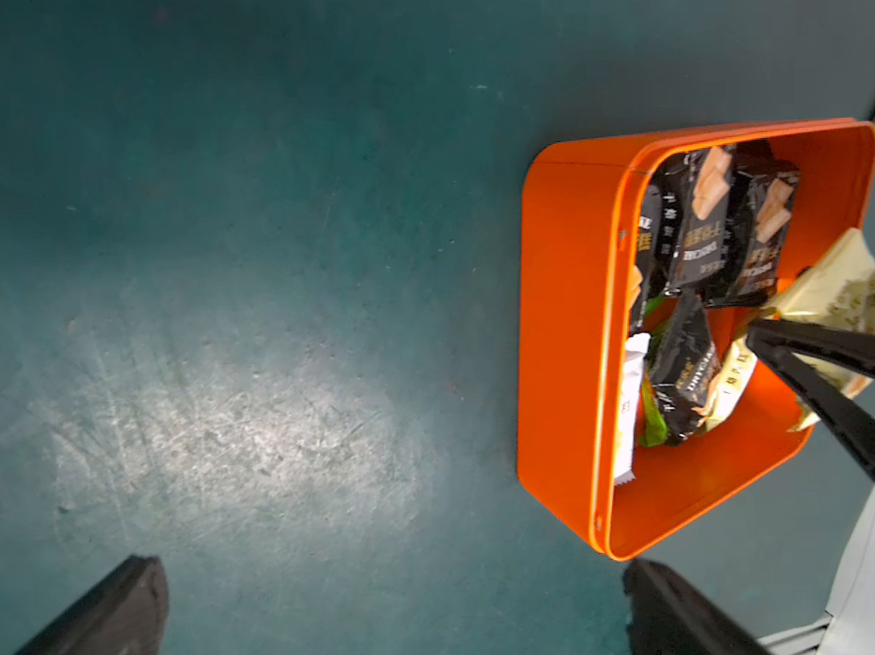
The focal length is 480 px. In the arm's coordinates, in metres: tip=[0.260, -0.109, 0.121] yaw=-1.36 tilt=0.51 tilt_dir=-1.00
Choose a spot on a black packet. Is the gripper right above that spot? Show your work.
Black packet: at (765, 178)
Spot straight below the gripper: (265, 382)
Offset right in the image ≈ 0.250 m
Offset up in the image ≈ 0.069 m
Image right, in the arm's axes = (cos(yaw), sin(yaw)) = (cos(-1.36), sin(-1.36)) = (0.209, -0.978)
Image up, in the arm's axes = (-sin(yaw), cos(yaw)) = (0.978, 0.209)
Move = offset right × image right + offset up × image up = 0.250 × (0.209, -0.978) + 0.069 × (0.978, 0.209) = (0.120, -0.230) m
New position = tip + move = (0.260, -0.109) + (0.120, -0.230) = (0.380, -0.339) m
Length of the move = √(0.120² + (-0.230)²) = 0.259 m
Lined up (within 0.02 m)? 0.259 ≥ 0.02, so no
